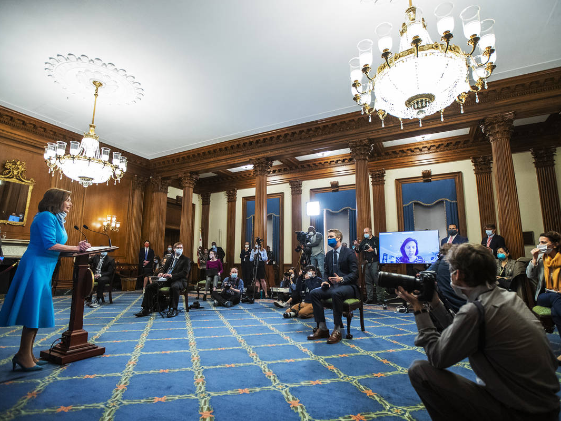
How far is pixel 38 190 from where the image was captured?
8019 millimetres

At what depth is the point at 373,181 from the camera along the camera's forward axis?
32.1 ft

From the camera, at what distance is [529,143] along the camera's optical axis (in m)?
8.08

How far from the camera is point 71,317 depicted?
2.90 m

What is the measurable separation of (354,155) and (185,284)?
16.1 feet

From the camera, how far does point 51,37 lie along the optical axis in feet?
16.7

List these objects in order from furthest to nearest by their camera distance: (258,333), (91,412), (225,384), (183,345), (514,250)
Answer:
(514,250)
(258,333)
(183,345)
(225,384)
(91,412)

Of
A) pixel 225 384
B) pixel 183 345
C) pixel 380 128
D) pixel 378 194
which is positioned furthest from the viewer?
pixel 378 194

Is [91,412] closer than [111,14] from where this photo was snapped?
Yes

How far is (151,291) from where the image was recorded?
537 centimetres

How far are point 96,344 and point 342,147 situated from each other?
6.77 meters

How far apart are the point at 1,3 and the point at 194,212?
8.98 metres

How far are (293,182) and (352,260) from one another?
710 cm

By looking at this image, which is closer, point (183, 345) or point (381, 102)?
point (183, 345)

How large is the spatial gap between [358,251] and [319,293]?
3.11m

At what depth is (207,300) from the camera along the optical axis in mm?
7518

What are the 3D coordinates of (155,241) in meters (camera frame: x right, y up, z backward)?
(-4.15, -1.03, -10.31)

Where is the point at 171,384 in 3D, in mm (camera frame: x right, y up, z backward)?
(-796, -1274, -2285)

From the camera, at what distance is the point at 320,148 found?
326 inches

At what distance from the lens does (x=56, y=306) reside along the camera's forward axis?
589 cm

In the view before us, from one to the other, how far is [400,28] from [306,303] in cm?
466

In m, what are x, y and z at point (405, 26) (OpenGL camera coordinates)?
(1.56, 2.29, -3.94)
